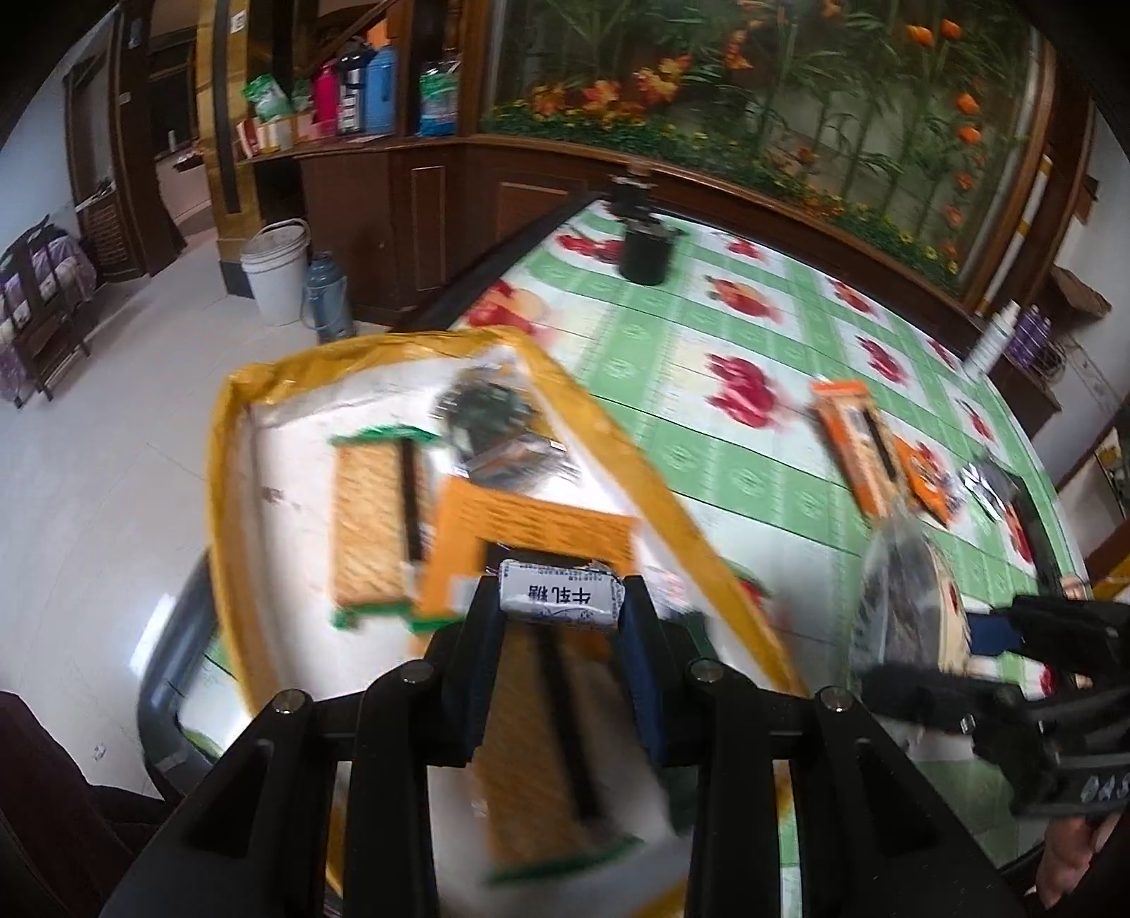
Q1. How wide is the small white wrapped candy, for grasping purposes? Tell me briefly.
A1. The small white wrapped candy is roughly 1.5 centimetres across.

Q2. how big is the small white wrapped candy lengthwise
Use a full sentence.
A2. A ruler laid along the small white wrapped candy would read about 3.3 centimetres.

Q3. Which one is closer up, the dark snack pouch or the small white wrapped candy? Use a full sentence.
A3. Between the dark snack pouch and the small white wrapped candy, the lens is nearest to the small white wrapped candy.

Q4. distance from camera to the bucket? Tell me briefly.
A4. Measured from the camera, the bucket is 131.8 centimetres away.

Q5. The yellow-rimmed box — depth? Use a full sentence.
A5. From the viewpoint of this photo, the yellow-rimmed box is 15.3 centimetres away.

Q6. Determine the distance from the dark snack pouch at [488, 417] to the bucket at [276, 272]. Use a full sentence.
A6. The dark snack pouch and the bucket sit about 172.9 centimetres from each other.

